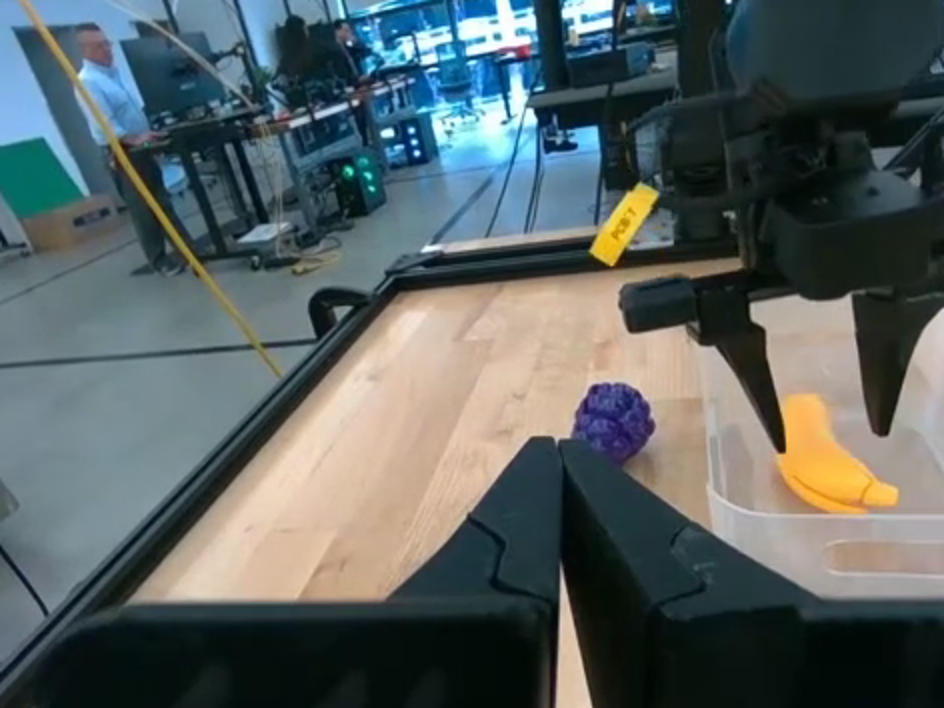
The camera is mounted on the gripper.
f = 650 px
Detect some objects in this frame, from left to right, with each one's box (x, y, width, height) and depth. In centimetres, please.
cardboard box: [22, 196, 104, 56]; 517.8 cm
black computer monitor: [122, 34, 102, 82]; 356.3 cm
black standing desk: [150, 110, 118, 152]; 361.6 cm
black computer tower: [330, 150, 56, 66]; 447.2 cm
black computer tower: [378, 112, 60, 56]; 489.1 cm
black office chair: [436, 44, 44, 90]; 467.0 cm
purple ball: [572, 384, 84, 80]; 38.6 cm

